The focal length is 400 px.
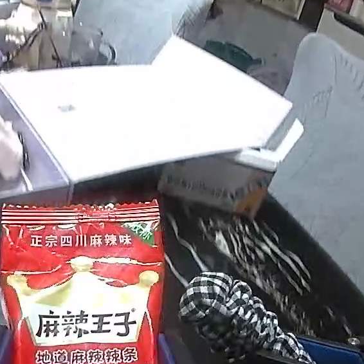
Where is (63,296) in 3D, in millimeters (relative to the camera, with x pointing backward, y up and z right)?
(-118, -37, -37)

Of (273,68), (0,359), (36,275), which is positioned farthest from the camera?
(273,68)

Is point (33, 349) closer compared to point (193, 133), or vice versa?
point (33, 349)

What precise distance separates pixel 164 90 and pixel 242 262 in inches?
9.00

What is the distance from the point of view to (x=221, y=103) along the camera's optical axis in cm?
47.5

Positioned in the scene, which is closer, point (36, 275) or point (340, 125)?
point (36, 275)

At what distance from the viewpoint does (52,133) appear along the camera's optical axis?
0.34 meters

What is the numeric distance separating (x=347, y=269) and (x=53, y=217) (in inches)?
23.94

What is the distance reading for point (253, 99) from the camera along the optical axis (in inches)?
17.75

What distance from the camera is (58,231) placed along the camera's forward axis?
0.13 meters

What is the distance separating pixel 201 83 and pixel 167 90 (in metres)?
0.05

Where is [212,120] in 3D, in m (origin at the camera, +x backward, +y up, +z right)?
(-0.444, 0.070, 0.036)

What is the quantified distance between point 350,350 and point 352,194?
1.764 feet

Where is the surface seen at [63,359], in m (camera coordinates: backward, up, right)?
(-0.104, -0.052, -0.033)

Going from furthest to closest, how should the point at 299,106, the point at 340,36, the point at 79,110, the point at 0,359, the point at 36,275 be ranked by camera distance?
the point at 340,36 > the point at 299,106 > the point at 79,110 > the point at 36,275 > the point at 0,359

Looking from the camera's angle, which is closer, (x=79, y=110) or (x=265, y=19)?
(x=79, y=110)

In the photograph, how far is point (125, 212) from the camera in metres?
0.15

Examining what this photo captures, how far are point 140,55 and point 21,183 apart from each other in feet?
1.64

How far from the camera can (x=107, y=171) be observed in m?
0.32

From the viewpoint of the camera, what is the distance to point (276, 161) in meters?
0.41

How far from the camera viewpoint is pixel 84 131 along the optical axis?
0.36 m

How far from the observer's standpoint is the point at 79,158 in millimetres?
321

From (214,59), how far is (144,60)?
0.30 meters
